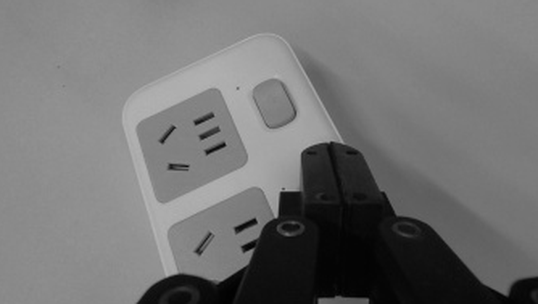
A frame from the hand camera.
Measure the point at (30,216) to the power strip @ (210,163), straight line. Estimated: 9.9 centimeters.
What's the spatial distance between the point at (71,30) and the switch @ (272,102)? Straight line: 13.9 centimeters.
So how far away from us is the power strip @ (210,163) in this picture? Maybe 12.0 centimeters.
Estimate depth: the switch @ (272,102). 12.2 centimeters, roughly.
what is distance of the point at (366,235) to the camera Roughly 7.4 centimeters from the viewpoint.
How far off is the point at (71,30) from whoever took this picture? The camera is 19.5 centimeters from the point at (71,30).
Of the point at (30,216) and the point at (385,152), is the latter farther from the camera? No.
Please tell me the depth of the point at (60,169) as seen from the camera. Approximately 16.7 centimeters.
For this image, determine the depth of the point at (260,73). Looks like 12.8 centimeters.
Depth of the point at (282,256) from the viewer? Looks like 6.3 centimeters.
